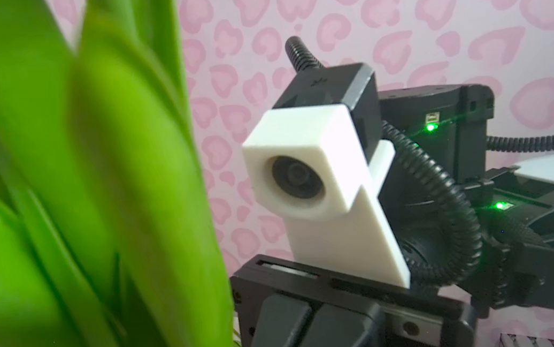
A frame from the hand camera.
Question: Judging by depth only, is the point at (245,8) nearer to the viewer than the point at (455,116)?
Answer: No.

Question: What's the z-distance of the point at (353,3) from the camera?
Answer: Approx. 67.1 cm.

Question: Camera distance of the point at (192,12)?
Answer: Approx. 73.3 cm.

Question: distance from camera to the point at (468,134)?
Answer: Approx. 21.6 cm.

Question: What's the range from the camera to the point at (536,65)?
Answer: Approx. 63.5 cm.

Question: Find the depth of the point at (478,172).
Answer: Approx. 22.5 cm.

